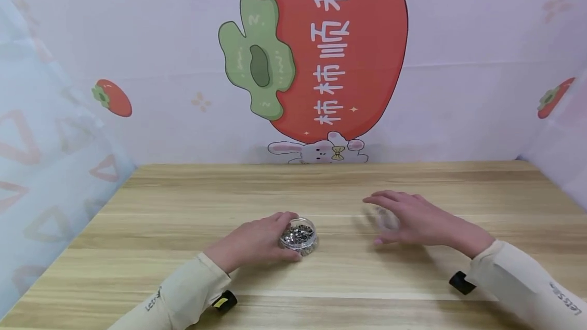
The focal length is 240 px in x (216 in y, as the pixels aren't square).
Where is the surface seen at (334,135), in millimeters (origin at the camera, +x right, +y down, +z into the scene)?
(95, -74, 558)

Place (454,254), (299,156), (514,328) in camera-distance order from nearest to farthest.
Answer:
(514,328) → (454,254) → (299,156)

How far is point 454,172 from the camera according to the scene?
55.9 centimetres

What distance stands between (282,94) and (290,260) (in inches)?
13.78

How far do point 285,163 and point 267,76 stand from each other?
0.25 meters

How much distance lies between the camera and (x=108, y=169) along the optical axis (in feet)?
2.06

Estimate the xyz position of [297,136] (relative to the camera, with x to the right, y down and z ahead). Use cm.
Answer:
(1.1, -7.3, 56.7)

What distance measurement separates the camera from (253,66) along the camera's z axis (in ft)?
1.56

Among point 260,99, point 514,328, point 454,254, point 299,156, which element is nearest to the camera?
point 514,328

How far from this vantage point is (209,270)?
313mm

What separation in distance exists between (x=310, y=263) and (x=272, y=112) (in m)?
0.34

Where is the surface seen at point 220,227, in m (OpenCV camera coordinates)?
(-0.144, 0.137, 0.485)

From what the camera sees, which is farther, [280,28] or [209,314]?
[280,28]

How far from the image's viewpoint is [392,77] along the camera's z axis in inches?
18.32

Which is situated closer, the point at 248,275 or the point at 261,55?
the point at 248,275

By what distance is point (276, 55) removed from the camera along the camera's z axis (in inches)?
17.74

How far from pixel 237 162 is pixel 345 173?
276 millimetres

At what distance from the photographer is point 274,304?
14.37 inches

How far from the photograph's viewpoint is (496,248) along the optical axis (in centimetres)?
28.7

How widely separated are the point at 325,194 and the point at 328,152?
12.0cm

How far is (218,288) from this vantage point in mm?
317

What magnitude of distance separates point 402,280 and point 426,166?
12.97 inches

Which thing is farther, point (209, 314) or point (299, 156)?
point (299, 156)
